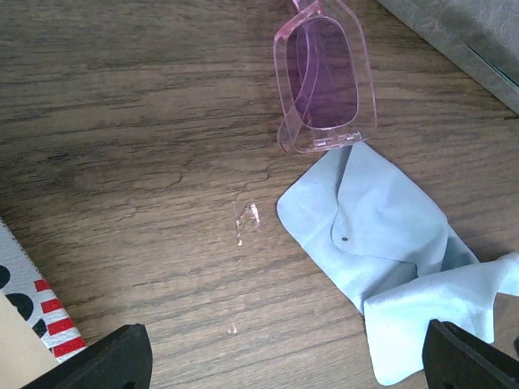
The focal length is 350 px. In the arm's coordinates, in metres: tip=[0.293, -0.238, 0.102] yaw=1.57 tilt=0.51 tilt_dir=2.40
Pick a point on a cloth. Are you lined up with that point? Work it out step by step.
Cloth: at (364, 222)
Going straight down, the gripper lands at: (224, 272)
Error right in the image ≈ 0.082 m
Error up in the image ≈ 0.023 m
Image right, in the arm's axes = (cos(yaw), sin(yaw)) = (cos(1.57), sin(1.57)) = (0.001, 1.000)
Image up, in the arm's axes = (-sin(yaw), cos(yaw)) = (-1.000, 0.001)
Move = error right · image right + error up · image up = 0.082 · (0.001, 1.000) + 0.023 · (-1.000, 0.001) = (-0.023, 0.082) m
Target = tip + move = (0.293, -0.238) + (-0.023, 0.082) = (0.270, -0.156) m
Distance to move = √((-0.023)² + 0.082²) = 0.085 m
Lined up (within 0.02 m)? 0.085 ≥ 0.02, so no
